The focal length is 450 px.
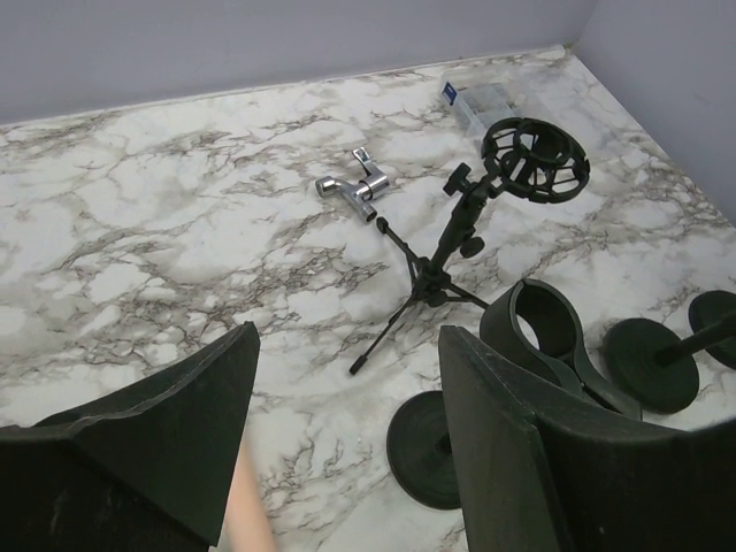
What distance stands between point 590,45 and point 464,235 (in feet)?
2.348

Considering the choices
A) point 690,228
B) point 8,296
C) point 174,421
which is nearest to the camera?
point 174,421

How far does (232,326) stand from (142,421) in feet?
1.320

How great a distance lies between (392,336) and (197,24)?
44.4 centimetres

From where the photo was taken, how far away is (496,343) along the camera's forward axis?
10.16 inches

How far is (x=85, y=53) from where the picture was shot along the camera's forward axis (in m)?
0.515

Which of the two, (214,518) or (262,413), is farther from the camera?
(262,413)

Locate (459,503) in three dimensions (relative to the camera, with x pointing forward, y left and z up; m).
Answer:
(0.412, -0.081, -0.204)

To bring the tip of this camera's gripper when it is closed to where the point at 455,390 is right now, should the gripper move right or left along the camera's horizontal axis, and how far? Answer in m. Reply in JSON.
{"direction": "right", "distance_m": 0.030}

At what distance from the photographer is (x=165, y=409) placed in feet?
0.269

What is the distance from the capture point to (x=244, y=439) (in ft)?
1.353

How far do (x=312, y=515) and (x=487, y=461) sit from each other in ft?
1.144

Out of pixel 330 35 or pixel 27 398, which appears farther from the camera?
pixel 330 35

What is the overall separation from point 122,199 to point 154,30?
0.206 meters

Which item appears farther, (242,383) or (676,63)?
(676,63)

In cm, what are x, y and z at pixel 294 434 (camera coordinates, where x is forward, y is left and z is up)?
(42.2, 7.2, -14.3)

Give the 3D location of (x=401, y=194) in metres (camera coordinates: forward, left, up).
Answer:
(0.593, -0.041, 0.114)

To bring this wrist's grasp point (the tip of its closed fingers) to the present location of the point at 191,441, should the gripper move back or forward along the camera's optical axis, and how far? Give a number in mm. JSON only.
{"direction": "back", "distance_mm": 57}

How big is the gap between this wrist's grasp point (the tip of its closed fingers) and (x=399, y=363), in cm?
33.6

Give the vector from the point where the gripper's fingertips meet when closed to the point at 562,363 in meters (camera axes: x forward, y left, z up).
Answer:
(0.090, -0.108, -0.025)

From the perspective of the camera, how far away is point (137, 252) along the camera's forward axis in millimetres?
483

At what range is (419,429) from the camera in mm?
432

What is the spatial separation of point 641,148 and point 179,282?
73.5 cm

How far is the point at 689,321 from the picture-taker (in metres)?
0.576

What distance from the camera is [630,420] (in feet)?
0.244

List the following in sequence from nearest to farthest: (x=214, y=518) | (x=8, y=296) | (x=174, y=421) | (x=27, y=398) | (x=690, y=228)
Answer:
(x=174, y=421), (x=214, y=518), (x=27, y=398), (x=8, y=296), (x=690, y=228)

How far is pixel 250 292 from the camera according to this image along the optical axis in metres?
0.485
